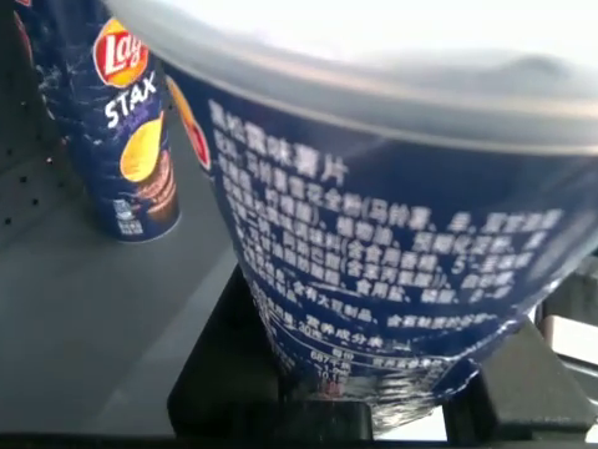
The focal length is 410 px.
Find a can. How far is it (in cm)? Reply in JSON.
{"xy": [100, 81], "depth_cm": 23.1}
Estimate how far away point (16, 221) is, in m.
0.32
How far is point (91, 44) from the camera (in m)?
0.21
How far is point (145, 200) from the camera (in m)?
0.31
